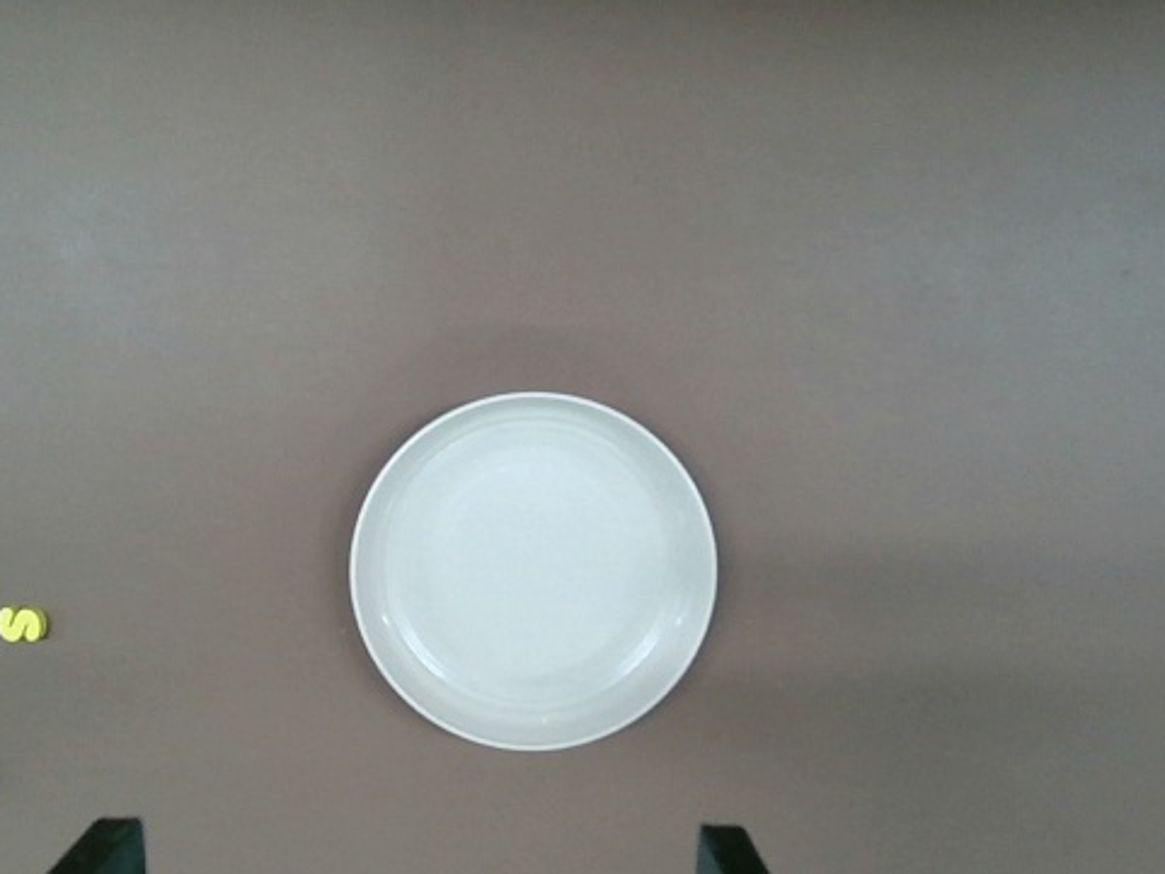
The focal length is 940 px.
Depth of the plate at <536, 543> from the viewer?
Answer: 52.3 cm.
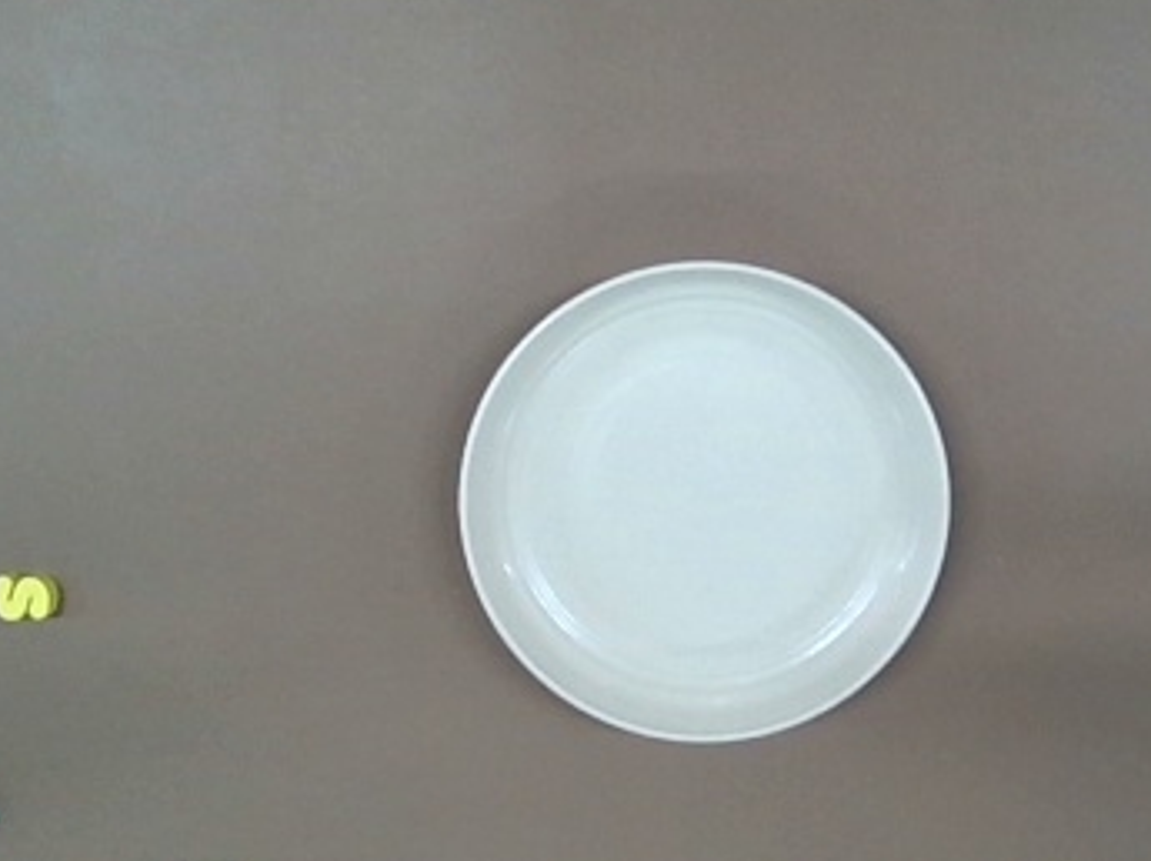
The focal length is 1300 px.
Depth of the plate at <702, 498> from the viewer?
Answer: 54.0 cm.
